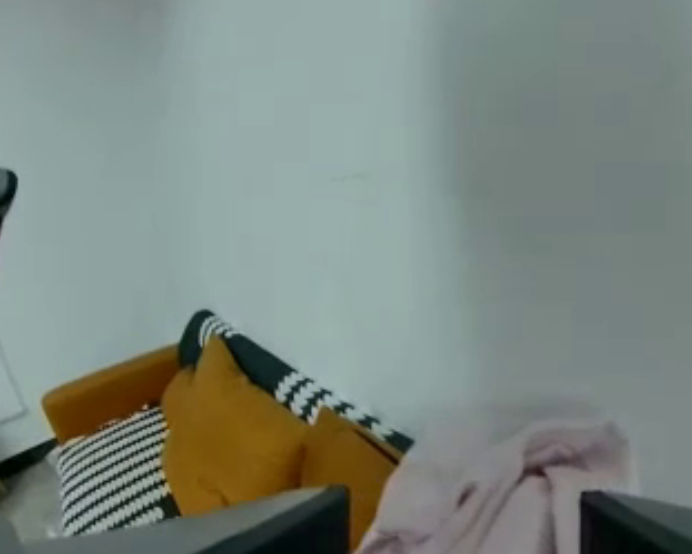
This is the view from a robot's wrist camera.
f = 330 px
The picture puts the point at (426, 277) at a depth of 0.38 m.
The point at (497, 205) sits 0.29 m from the camera.
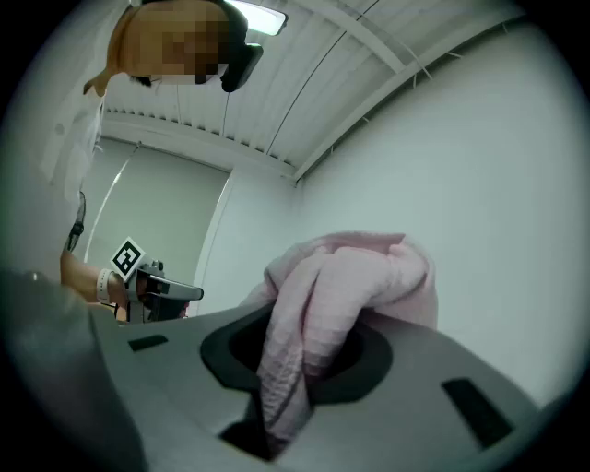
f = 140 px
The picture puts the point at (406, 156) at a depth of 0.70 m.
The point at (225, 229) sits 1.57 m from the camera.
